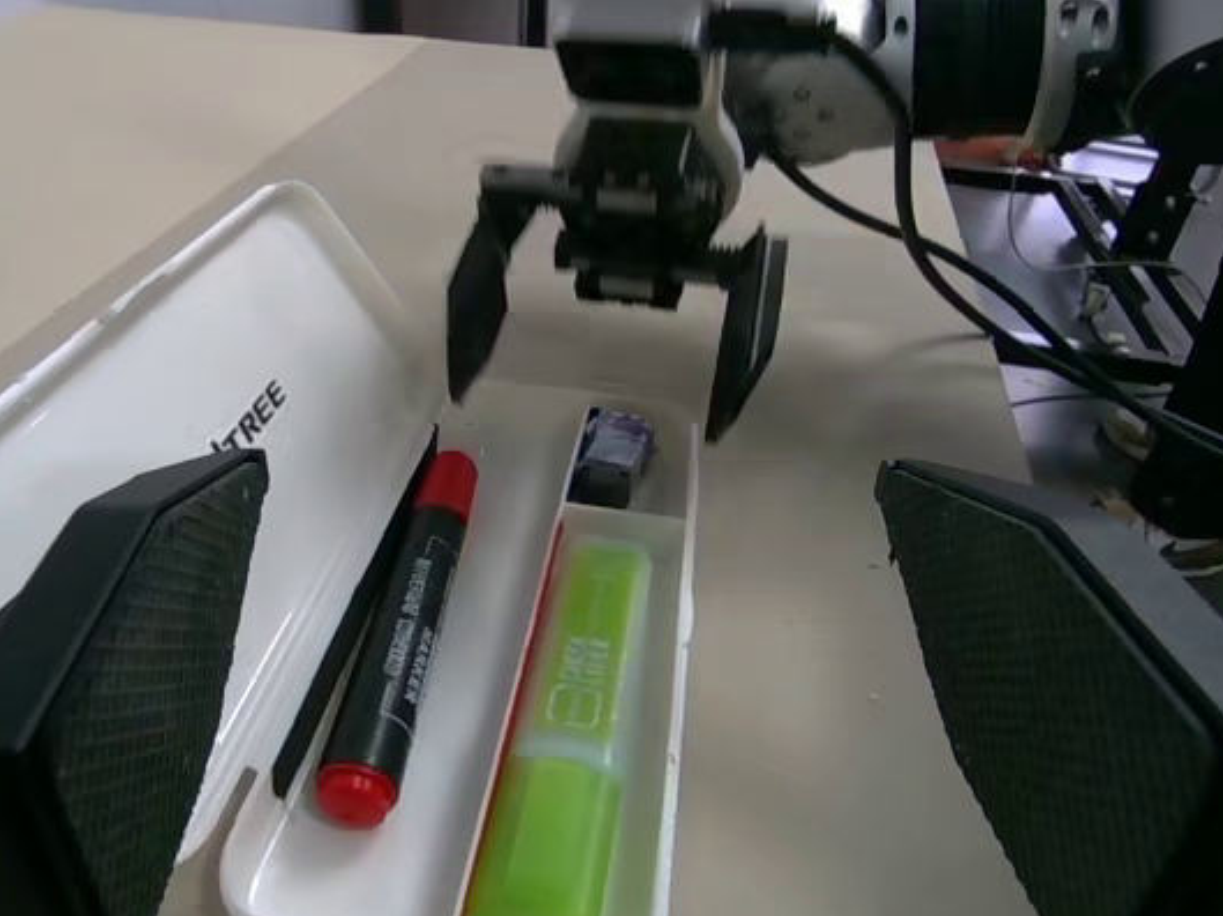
Q1. So how far away from us is the green highlighter in this picture in centimetres? A rough figure will do. Reply in plain English.
A1. 18 centimeters from the camera.

